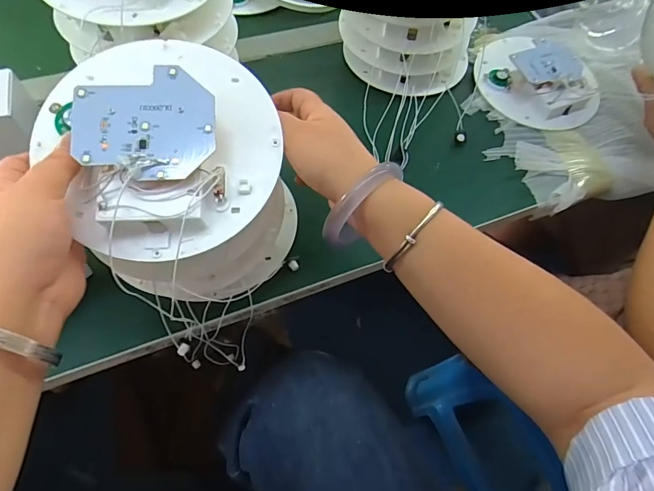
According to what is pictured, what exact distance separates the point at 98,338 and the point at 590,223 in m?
0.71

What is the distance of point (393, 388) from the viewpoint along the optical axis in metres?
1.05

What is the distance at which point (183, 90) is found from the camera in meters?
0.26

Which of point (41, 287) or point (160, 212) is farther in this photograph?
point (160, 212)

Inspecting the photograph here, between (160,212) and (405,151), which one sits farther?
(405,151)

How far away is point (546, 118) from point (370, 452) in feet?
1.28

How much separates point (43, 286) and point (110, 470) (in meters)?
0.87

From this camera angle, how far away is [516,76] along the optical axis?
0.47m

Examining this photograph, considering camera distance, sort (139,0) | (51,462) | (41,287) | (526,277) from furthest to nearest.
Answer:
(51,462) → (139,0) → (526,277) → (41,287)

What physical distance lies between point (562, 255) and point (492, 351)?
0.56m

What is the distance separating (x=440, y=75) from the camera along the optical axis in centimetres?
47.7

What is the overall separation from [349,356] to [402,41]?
85.1 centimetres

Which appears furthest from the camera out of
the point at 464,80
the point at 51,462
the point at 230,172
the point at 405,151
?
the point at 51,462

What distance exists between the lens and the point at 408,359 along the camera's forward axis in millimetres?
1047

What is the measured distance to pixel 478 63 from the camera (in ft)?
1.60

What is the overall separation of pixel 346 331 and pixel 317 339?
0.08m

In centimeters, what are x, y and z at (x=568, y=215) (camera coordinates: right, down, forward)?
(42.1, -5.1, 69.2)

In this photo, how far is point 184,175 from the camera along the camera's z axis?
0.823 feet

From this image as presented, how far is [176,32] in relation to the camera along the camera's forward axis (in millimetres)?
371

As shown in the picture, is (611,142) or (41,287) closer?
(41,287)

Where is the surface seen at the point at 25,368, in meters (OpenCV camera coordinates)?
(-0.147, 0.060, 0.217)

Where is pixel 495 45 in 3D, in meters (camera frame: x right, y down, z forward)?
(0.209, -0.247, 0.499)

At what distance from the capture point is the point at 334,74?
488 mm
